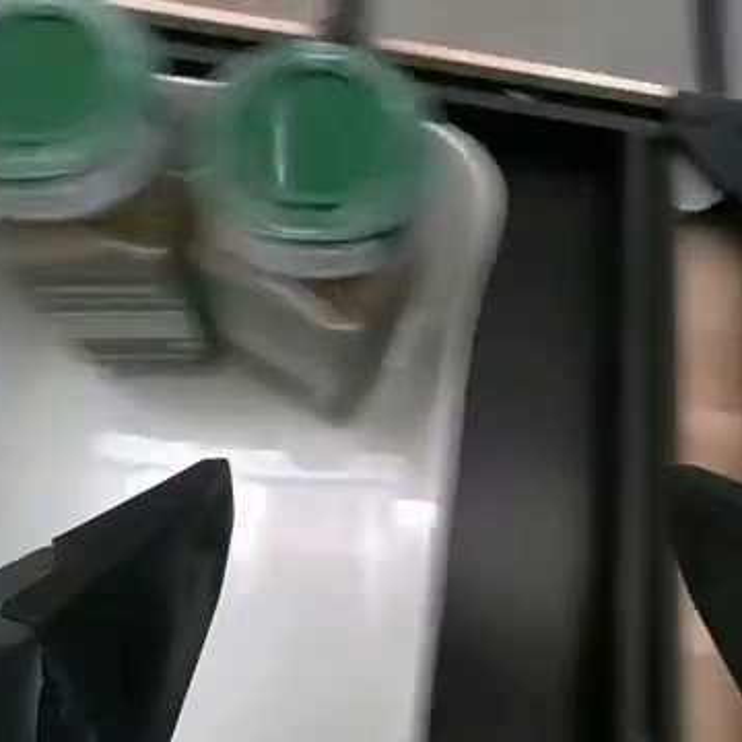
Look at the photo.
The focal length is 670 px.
How far do I shift left or right to line up with the green-lidded jar at (310, 143)?
a: right by 25 millimeters b: left by 25 millimeters
b
State the up/down offset of the green-lidded jar at (310, 143) from the gripper's pointing line in the tool frame.
a: down by 53 millimeters b: up by 53 millimeters
b
How far ahead, along the approach direction, is the green-lidded jar at (310, 143) from the gripper fingers?
a: 32 millimeters b: 16 millimeters
a
